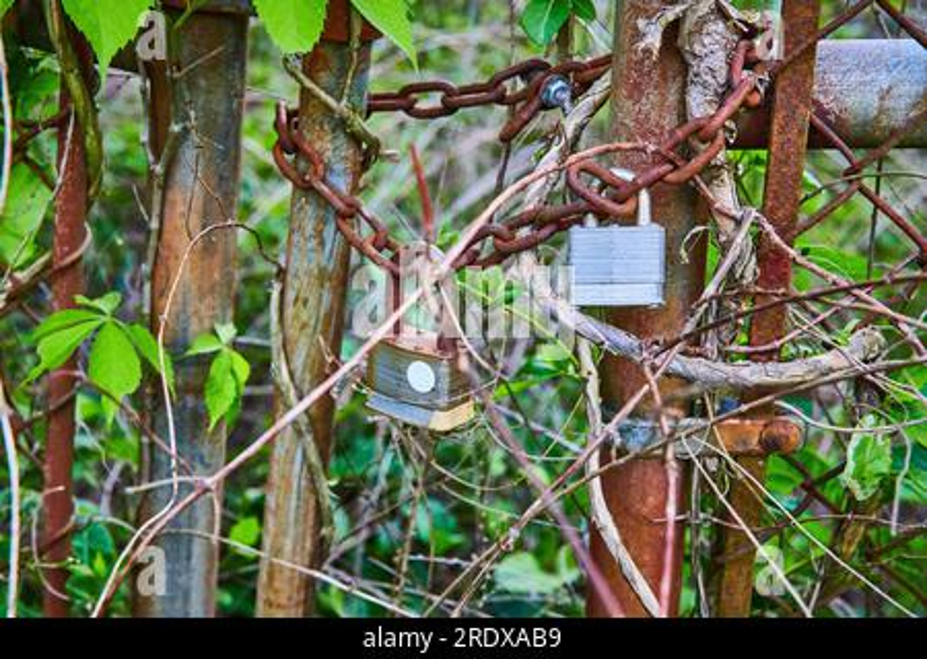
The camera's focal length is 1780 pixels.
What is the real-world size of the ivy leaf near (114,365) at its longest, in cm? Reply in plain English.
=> The actual length of the ivy leaf near (114,365) is close to 4.9cm.
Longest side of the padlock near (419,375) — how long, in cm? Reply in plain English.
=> From one end to the other, the padlock near (419,375) is roughly 8.7cm.
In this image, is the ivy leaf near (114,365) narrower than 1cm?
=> nope
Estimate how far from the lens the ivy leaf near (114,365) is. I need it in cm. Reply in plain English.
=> The distance between the lens and the ivy leaf near (114,365) is 93.1cm.
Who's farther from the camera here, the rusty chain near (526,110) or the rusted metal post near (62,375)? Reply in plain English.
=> Of the two, the rusty chain near (526,110) and the rusted metal post near (62,375), the farther is the rusted metal post.
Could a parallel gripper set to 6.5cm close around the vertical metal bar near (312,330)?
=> yep
